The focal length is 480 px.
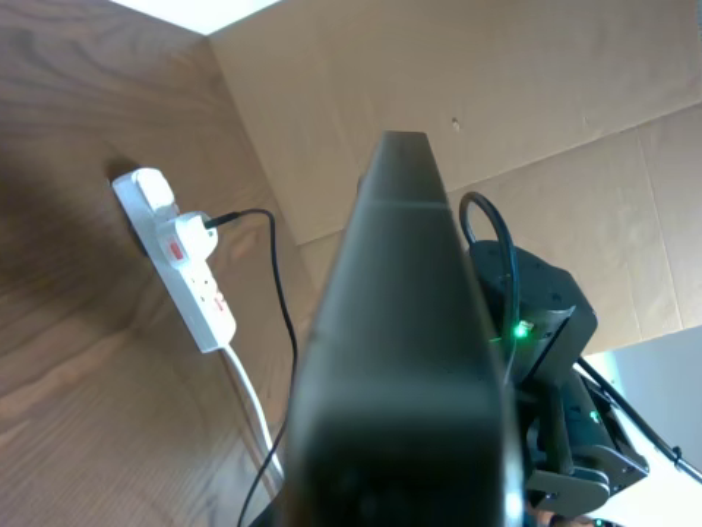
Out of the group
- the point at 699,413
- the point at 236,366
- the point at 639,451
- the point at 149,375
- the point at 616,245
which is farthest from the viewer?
the point at 699,413

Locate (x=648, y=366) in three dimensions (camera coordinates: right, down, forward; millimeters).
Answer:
(2223, 771, 3378)

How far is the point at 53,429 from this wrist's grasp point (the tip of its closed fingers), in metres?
0.341

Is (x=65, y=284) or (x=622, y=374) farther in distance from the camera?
(x=622, y=374)

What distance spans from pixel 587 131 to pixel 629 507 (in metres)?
0.710

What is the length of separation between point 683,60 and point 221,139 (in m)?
0.767

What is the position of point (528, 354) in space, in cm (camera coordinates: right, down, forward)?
(8.2, 4.2, 21.4)

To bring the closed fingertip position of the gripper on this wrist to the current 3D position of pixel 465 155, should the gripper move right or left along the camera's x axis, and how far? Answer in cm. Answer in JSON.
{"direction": "right", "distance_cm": 20.2}

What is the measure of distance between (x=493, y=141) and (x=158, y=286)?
0.606 m

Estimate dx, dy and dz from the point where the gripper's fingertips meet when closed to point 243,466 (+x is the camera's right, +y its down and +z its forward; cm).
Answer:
(-12.6, 19.5, 44.8)

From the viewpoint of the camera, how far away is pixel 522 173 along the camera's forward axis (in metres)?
0.839

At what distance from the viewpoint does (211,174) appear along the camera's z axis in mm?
709

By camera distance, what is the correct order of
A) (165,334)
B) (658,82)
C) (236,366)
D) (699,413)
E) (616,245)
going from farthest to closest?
(699,413)
(616,245)
(658,82)
(236,366)
(165,334)

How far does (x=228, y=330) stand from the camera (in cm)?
56.1

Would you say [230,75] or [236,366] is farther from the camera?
[230,75]

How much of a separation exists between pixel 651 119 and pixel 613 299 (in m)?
0.332

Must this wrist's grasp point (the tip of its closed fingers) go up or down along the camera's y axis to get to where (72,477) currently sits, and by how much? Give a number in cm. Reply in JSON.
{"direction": "down", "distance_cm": 11.7}

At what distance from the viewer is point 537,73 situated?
784mm

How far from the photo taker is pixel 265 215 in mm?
854

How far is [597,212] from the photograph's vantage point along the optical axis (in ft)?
2.738

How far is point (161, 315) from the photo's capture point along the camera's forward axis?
19.58 inches

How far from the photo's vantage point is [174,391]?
478 mm

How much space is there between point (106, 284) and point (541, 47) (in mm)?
737

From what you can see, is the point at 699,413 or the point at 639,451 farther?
the point at 699,413

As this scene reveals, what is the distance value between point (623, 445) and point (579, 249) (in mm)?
674

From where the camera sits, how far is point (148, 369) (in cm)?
45.3

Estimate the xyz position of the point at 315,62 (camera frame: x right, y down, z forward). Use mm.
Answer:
(-63, -356, 847)
